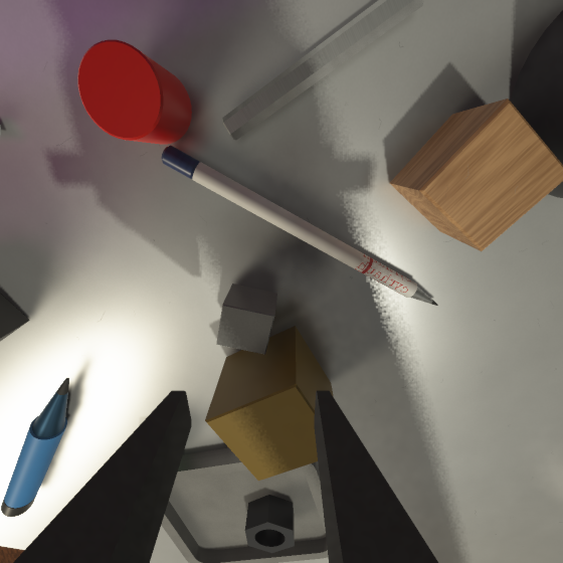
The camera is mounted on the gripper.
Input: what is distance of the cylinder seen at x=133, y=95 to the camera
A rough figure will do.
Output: 87 mm
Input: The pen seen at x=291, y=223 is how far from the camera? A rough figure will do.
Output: 121 mm
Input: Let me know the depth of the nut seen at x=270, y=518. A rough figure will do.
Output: 189 mm
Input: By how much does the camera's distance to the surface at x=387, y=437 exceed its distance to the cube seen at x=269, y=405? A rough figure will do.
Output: 65 mm
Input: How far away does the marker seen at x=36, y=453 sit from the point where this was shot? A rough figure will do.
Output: 171 mm
